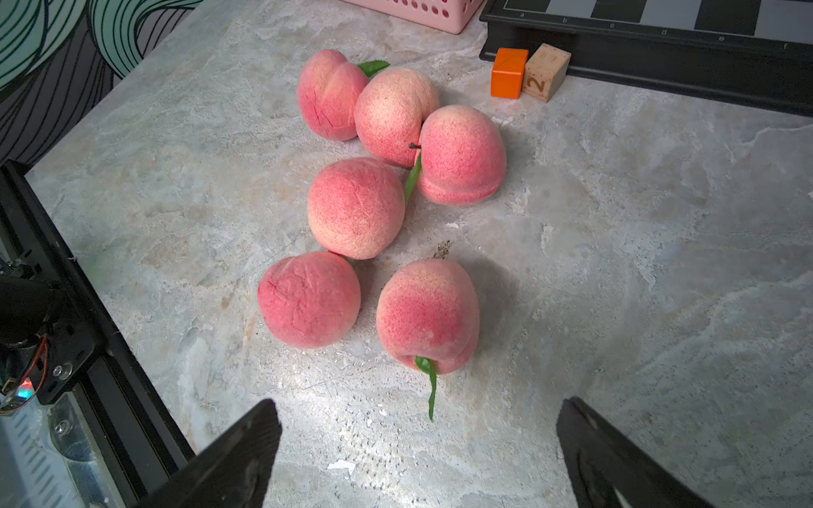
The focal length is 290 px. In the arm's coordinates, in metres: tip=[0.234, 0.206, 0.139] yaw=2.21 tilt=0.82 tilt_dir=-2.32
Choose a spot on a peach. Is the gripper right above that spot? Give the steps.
Peach: pixel (309, 293)
Where the gripper would land: (448, 382)
Gap right in the image ≈ -0.087 m
Gap up in the image ≈ 0.054 m
Image right, in the arm's axes = (cos(yaw), sin(yaw)) = (cos(2.21), sin(2.21)) = (-0.597, 0.803)
Image up, in the arm's axes = (-sin(yaw), cos(yaw)) = (-0.803, -0.597)
Move = gap right · image right + gap up · image up = -0.087 · (-0.597, 0.803) + 0.054 · (-0.803, -0.597) = (0.009, -0.102) m
New position = tip + move = (0.234, 0.206) + (0.009, -0.102) = (0.243, 0.104) m
Length of the move = √(0.009² + (-0.102)²) = 0.102 m
Lined up (within 0.02 m)? 0.102 ≥ 0.02, so no
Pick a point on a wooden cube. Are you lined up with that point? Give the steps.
Wooden cube: pixel (546, 67)
Where the gripper would land: (448, 382)
Gap right in the image ≈ 0.098 m
Gap up in the image ≈ 0.252 m
Image right, in the arm's axes = (cos(yaw), sin(yaw)) = (cos(2.21), sin(2.21)) = (-0.597, 0.803)
Image up, in the arm's axes = (-sin(yaw), cos(yaw)) = (-0.803, -0.597)
Move = gap right · image right + gap up · image up = 0.098 · (-0.597, 0.803) + 0.252 · (-0.803, -0.597) = (-0.261, -0.072) m
New position = tip + move = (0.234, 0.206) + (-0.261, -0.072) = (-0.027, 0.134) m
Length of the move = √((-0.261)² + (-0.072)²) = 0.271 m
Lined up (within 0.02 m)? 0.271 ≥ 0.02, so no
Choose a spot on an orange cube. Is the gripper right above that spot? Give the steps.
Orange cube: pixel (509, 62)
Where the gripper would land: (448, 382)
Gap right in the image ≈ 0.067 m
Gap up in the image ≈ 0.266 m
Image right, in the arm's axes = (cos(yaw), sin(yaw)) = (cos(2.21), sin(2.21)) = (-0.597, 0.803)
Image up, in the arm's axes = (-sin(yaw), cos(yaw)) = (-0.803, -0.597)
Move = gap right · image right + gap up · image up = 0.067 · (-0.597, 0.803) + 0.266 · (-0.803, -0.597) = (-0.254, -0.105) m
New position = tip + move = (0.234, 0.206) + (-0.254, -0.105) = (-0.020, 0.101) m
Length of the move = √((-0.254)² + (-0.105)²) = 0.275 m
Lined up (within 0.02 m)? 0.275 ≥ 0.02, so no
